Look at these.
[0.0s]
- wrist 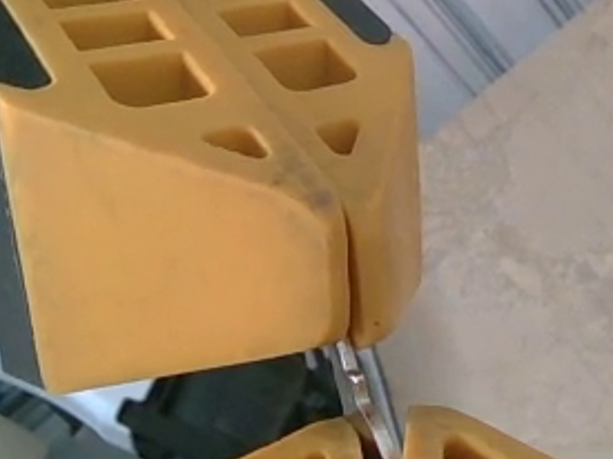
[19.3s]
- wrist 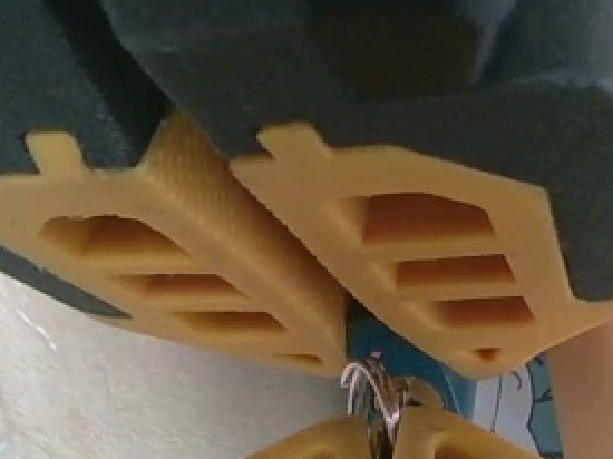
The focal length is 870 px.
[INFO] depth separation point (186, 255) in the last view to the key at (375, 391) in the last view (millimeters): 25
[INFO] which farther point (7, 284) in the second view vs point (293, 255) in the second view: point (7, 284) in the second view
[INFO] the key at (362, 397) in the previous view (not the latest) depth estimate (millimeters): 90
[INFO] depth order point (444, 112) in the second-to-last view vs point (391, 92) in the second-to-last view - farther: point (444, 112) in the second-to-last view
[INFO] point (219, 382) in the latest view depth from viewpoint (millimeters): 170
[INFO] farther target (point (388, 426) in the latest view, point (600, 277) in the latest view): point (388, 426) in the latest view
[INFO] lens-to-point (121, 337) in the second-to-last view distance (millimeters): 90
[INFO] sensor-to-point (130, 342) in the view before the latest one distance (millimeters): 90
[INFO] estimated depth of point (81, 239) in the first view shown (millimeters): 87
